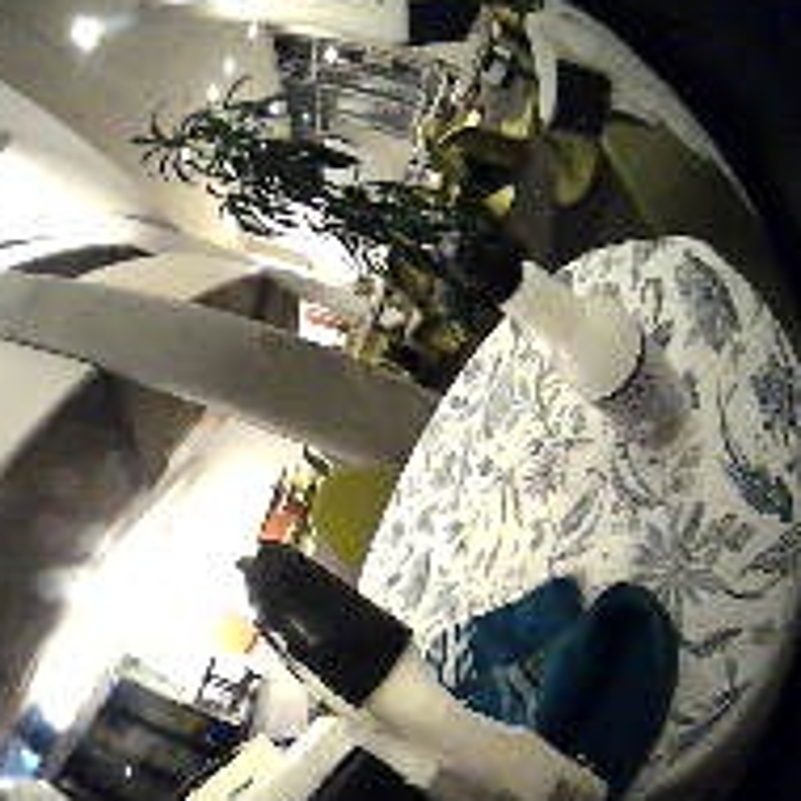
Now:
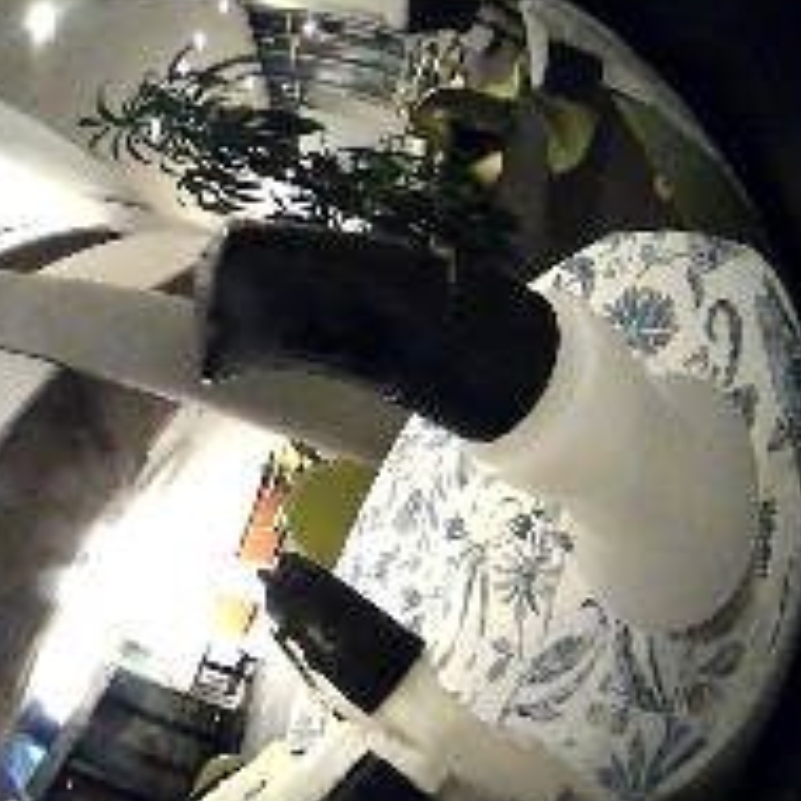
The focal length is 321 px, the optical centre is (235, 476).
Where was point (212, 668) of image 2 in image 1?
[216, 682]
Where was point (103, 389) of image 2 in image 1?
[132, 397]
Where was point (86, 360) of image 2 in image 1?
[121, 363]
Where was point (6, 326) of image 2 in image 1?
[43, 326]
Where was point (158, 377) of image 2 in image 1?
[189, 382]
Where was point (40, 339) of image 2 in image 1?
[77, 340]
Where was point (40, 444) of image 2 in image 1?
[66, 446]
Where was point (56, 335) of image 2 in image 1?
[94, 337]
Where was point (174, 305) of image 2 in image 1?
[212, 316]
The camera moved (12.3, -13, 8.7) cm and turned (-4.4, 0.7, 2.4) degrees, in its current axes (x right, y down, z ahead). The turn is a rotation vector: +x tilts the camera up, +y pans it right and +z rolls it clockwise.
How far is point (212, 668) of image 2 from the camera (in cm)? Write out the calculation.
Match in image 1: (216, 682)
Lens distortion: too large to triangulate
Depth by eye ≈ 412.9 cm
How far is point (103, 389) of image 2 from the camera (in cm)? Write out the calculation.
Match in image 1: (132, 397)
Lens distortion: too large to triangulate
Depth by eye ≈ 231.3 cm
